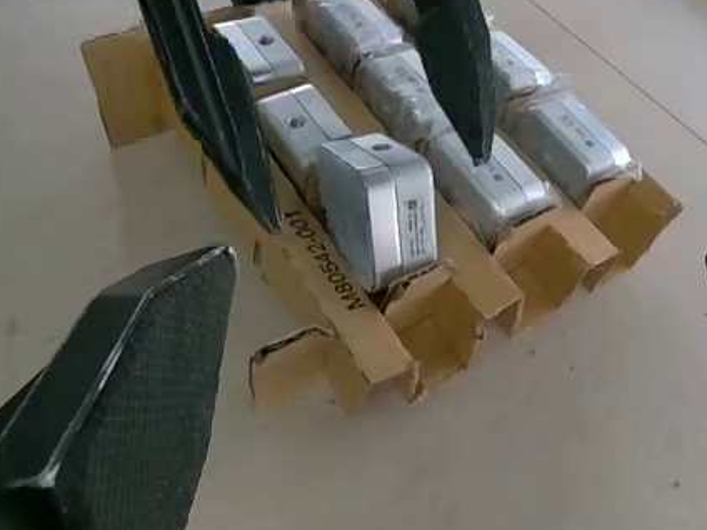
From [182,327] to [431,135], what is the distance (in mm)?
177

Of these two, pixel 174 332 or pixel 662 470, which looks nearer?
pixel 174 332

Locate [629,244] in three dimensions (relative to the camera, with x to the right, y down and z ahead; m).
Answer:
(0.111, -0.009, 0.258)

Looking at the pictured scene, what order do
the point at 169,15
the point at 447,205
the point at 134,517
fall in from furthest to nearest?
1. the point at 447,205
2. the point at 169,15
3. the point at 134,517

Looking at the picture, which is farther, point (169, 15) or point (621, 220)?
point (621, 220)

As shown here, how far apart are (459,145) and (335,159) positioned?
0.056 metres

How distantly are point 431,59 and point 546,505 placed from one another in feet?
0.507

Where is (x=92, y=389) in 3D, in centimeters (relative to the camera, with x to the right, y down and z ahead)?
(-2.4, 1.1, 6.5)

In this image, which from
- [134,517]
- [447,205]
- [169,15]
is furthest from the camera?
[447,205]

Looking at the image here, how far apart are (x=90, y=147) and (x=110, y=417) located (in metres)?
0.252

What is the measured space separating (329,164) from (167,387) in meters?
0.142

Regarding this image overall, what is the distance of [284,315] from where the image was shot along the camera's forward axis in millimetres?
254

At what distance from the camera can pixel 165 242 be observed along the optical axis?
268 millimetres

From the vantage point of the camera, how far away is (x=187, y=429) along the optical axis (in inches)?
3.34

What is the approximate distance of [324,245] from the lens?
22.5cm

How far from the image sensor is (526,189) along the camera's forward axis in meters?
0.229

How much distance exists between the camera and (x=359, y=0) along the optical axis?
289 mm

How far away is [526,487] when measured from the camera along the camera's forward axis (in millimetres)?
221

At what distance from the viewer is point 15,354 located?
0.774 feet

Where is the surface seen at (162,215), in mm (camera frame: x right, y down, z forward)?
(-77, -21, 275)

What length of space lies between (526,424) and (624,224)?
0.088 metres

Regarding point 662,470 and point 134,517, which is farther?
point 662,470

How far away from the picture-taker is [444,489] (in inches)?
8.64
